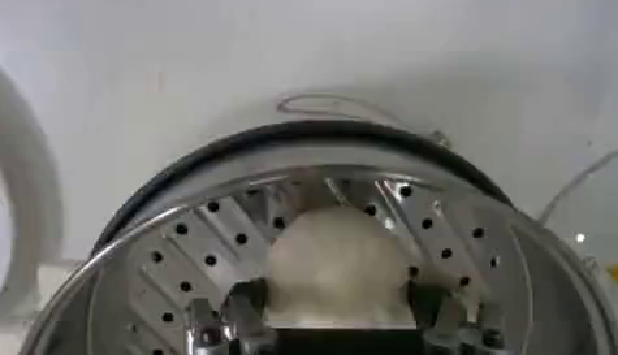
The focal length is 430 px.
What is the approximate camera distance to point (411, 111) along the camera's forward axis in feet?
1.272

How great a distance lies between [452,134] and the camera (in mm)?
398

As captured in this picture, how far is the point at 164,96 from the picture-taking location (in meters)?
0.362

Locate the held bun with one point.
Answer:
(336, 265)

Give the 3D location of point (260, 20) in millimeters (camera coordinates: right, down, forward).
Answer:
(-38, -125, 349)

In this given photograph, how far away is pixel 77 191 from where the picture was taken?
1.252 ft

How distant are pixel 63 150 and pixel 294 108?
20.0 cm

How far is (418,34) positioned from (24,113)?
332 millimetres

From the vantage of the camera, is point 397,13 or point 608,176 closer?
point 397,13

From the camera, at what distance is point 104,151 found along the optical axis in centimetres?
37.2

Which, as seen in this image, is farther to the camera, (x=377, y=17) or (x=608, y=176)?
(x=608, y=176)

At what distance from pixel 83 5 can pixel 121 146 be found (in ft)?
0.365

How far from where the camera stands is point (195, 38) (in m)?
0.349

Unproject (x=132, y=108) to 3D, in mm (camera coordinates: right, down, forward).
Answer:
(-147, -57, 362)

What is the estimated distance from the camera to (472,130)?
15.69 inches

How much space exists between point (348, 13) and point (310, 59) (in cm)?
4.7

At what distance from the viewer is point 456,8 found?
0.361 m
